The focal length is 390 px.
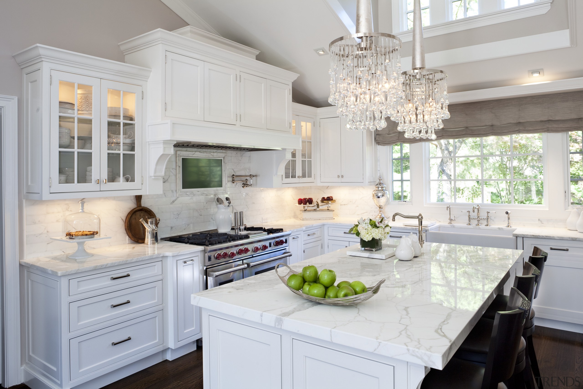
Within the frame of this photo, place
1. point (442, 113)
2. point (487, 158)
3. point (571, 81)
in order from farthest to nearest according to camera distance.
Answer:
point (487, 158)
point (571, 81)
point (442, 113)

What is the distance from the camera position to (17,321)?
9.77 ft

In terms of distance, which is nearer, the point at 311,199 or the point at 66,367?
the point at 66,367

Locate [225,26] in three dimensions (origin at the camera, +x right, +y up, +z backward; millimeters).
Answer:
(-727, 1857, -4336)

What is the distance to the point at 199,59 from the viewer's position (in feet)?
11.6

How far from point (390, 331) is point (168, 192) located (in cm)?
299

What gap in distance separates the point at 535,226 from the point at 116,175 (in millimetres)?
4367

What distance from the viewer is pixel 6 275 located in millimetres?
2912

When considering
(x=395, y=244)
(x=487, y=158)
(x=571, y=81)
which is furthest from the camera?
(x=487, y=158)

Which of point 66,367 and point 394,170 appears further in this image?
point 394,170

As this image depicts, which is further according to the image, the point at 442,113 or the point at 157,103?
the point at 157,103

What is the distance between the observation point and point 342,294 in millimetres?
1642

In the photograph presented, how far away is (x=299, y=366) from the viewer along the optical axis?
1.63 meters

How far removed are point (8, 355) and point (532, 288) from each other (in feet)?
11.6

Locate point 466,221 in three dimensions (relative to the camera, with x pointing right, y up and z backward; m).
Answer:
(2.15, -0.33, -4.82)

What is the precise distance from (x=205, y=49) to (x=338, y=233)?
278 cm

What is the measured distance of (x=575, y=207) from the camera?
13.7 ft

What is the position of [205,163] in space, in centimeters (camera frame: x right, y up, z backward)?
(-94, 34, -427)

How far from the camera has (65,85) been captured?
2.89 metres

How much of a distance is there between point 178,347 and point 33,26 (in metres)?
2.82

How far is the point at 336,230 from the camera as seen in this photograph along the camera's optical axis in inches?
203

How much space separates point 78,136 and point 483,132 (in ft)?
13.8

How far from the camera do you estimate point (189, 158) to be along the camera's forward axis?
4.09m
